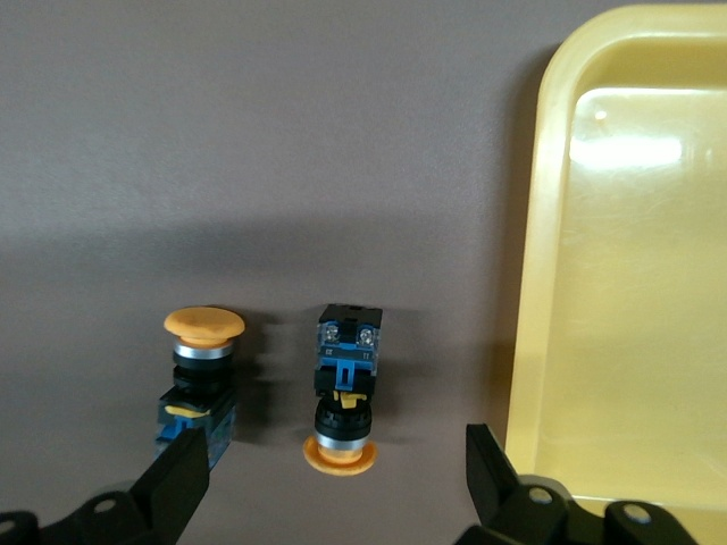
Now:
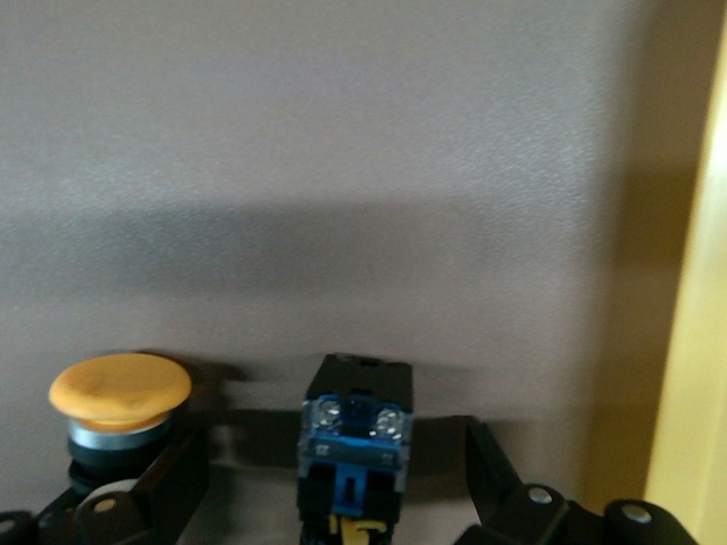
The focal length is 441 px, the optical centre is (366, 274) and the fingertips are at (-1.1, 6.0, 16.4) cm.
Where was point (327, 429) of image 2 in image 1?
[331, 341]
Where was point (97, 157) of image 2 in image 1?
[181, 182]
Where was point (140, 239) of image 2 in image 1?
[209, 233]
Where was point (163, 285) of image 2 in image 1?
[224, 263]
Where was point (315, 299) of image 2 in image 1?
[321, 271]
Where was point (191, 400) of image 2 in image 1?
[244, 334]
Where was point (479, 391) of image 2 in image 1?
[425, 325]
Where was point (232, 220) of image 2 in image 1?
[268, 221]
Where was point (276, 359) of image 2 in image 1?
[297, 309]
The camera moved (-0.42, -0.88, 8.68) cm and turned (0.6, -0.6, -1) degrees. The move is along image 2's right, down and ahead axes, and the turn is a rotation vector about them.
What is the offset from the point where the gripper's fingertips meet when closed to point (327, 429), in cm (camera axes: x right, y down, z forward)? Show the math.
Same point in image 1: (331, 341)
Lens distortion: small
With the camera's turn undone = (331, 341) rotated by (-0.6, 0.6, 1) degrees = (334, 345)
Disparity in y = 345 - 429 = -84 px
Pixels from centre = 345 - 274 = 71 px
Depth = (focal length × move down - pixels from centre × move ahead) / disparity = (441 × (-0.88) - 71 × 8.68) / (-84) = (-388.08 - 616.28) / (-84) = -1004.36 / (-84) = 12.0 cm
Right of the camera = (x - centre x) × depth / focal length = (327 - 366) × 12.0 / 441 = -1.1 cm
Down from the camera = (y - centre y) × depth / focal length = (429 - 274) × 12.0 / 441 = 4.2 cm
From the fingertips = (right, down, depth) - fingertips = (-1.1, 4.2, 12.0) - (-1.1, 6.0, 16.4) = (0.0, -1.8, -4.4) cm
Between the fingers? no
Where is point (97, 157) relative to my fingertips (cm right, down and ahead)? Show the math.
Same point in image 1: (181, 182)
Lens distortion: small
With the camera's turn undone = (181, 182) rotated by (-0.6, 0.6, 1) degrees = (188, 184)
Disparity in x = 188 - 97 = 91 px
Pixels from centre = 188 - 366 = -178 px
Depth = (focal length × move right - pixels from centre × move ahead) / disparity = (441 × (-0.42) - (-178) × 8.68) / 91 = (-185.22 - (-1545.04)) / 91 = 1359.82 / 91 = 14.9 cm
Right of the camera = (x - centre x) × depth / focal length = (97 - 366) × 14.9 / 441 = -9.1 cm
Down from the camera = (y - centre y) × depth / focal length = (157 - 274) × 14.9 / 441 = -4.0 cm
From the fingertips = (right, down, depth) - fingertips = (-9.1, -4.0, 14.9) - (-1.1, 6.0, 16.4) = (-8.0, -10.0, -1.5) cm
Between the fingers? no
